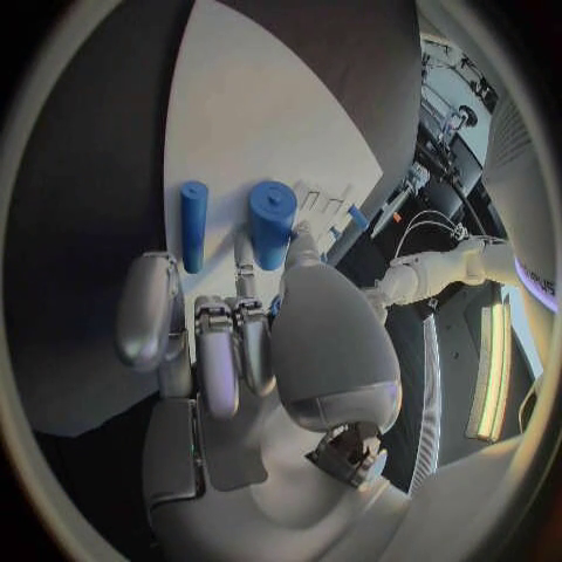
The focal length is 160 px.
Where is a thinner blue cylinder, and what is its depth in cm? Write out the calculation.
Location: (193, 226)
Edge pixels: (193, 182), (193, 273)
Apparent size = 273 − 182 = 91 px
Real size ≈ 4.6 cm
Distance = focal length × real size ÷ apparent size = 160 × 4.6 ÷ 91 = 8.1 cm
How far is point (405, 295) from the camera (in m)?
0.363
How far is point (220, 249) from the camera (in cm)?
12.8
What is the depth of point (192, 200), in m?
0.065
